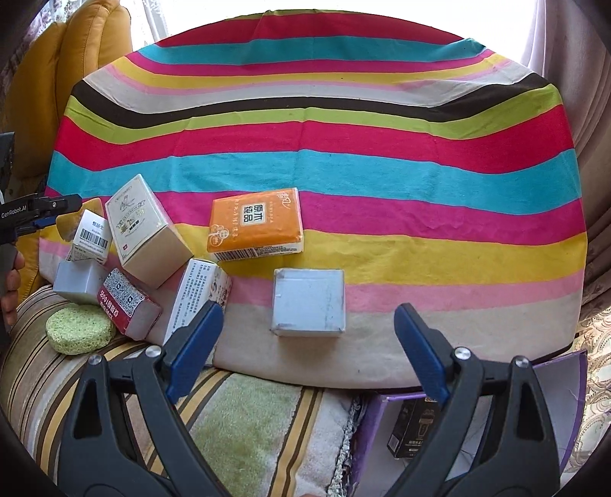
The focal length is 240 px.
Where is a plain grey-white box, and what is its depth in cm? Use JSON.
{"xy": [308, 302], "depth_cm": 13.6}
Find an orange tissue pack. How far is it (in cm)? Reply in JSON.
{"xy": [256, 224], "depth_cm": 17.2}
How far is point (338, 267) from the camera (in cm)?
18.2
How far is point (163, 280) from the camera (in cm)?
17.6
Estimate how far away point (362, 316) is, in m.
0.16
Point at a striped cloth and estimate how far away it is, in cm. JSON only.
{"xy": [420, 184], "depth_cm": 22.6}
